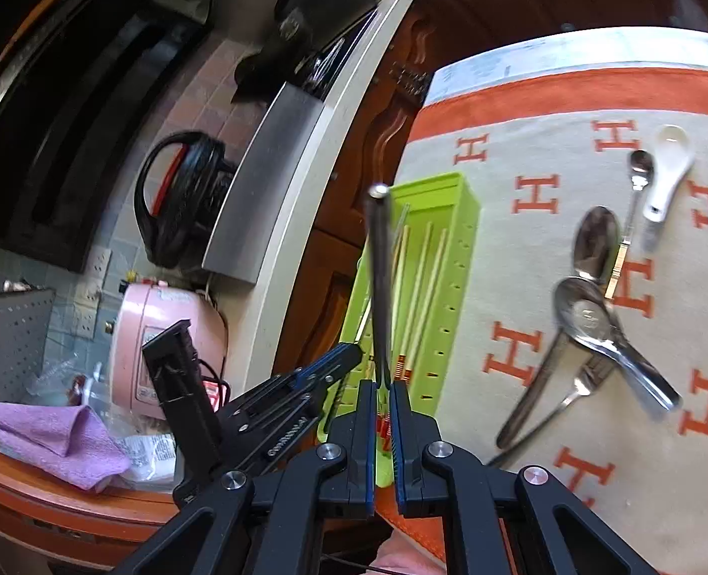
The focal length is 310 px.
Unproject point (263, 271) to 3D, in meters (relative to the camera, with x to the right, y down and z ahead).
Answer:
(-0.138, -0.026, 0.455)

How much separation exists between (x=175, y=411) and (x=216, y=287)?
1.937 feet

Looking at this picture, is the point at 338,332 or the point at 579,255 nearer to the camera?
the point at 579,255

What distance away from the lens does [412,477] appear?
6.6cm

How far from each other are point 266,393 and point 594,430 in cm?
26.0

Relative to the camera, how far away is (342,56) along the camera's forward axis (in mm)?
584

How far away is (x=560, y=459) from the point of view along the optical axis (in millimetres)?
163

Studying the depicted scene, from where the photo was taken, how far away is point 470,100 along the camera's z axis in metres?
0.35

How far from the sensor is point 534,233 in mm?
240

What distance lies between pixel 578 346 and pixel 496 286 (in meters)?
0.10

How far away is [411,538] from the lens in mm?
226

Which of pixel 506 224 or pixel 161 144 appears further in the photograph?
pixel 161 144

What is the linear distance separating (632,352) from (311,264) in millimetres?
431

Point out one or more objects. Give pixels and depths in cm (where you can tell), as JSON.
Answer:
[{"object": "black pot lid", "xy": [181, 197], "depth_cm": 50.4}, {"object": "purple cloth", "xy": [55, 438]}, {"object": "pink appliance", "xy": [132, 331], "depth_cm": 40.1}, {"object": "white ceramic spoon", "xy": [667, 172]}]

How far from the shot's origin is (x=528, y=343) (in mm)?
217

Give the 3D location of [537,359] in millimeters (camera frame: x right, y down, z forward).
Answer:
(145, 55, 207)

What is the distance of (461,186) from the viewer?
271mm

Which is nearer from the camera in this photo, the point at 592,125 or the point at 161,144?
the point at 592,125
